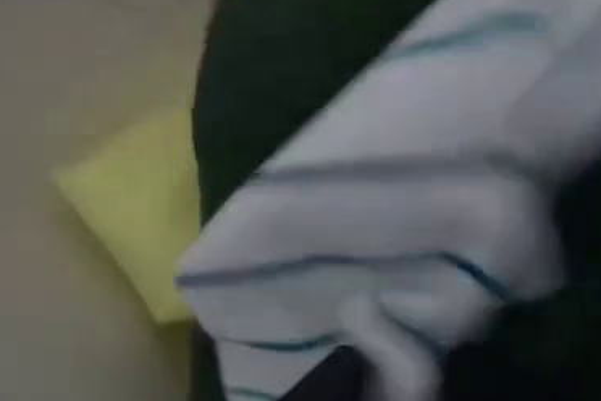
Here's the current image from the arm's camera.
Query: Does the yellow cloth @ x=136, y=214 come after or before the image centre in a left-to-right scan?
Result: Before
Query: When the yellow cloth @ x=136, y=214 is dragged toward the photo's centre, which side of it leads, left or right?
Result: Right
